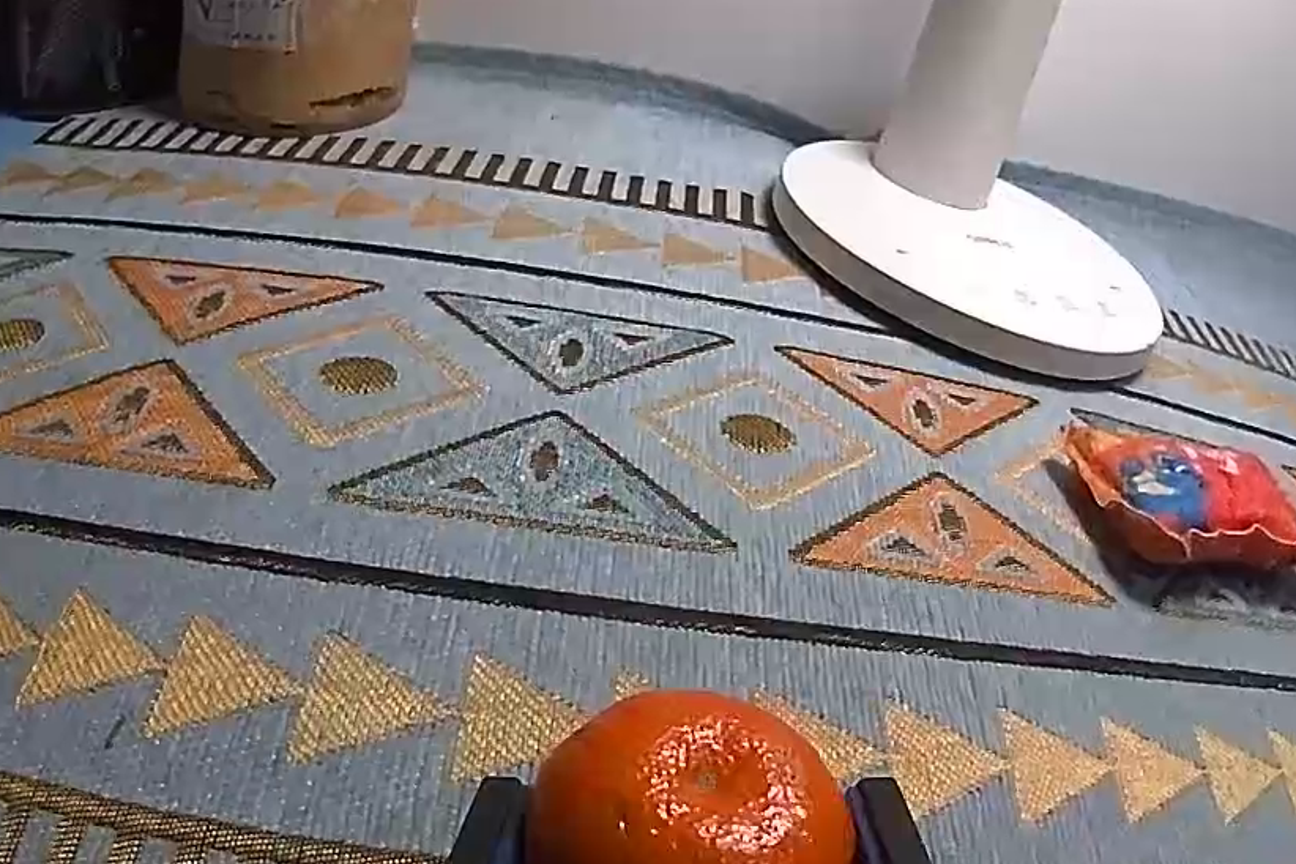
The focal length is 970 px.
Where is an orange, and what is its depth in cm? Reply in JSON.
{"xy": [688, 836], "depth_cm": 9.9}
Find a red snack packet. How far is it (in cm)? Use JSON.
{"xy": [1178, 502], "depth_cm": 23.3}
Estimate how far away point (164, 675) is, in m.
0.154
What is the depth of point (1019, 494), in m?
0.252
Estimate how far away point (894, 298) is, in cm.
29.6
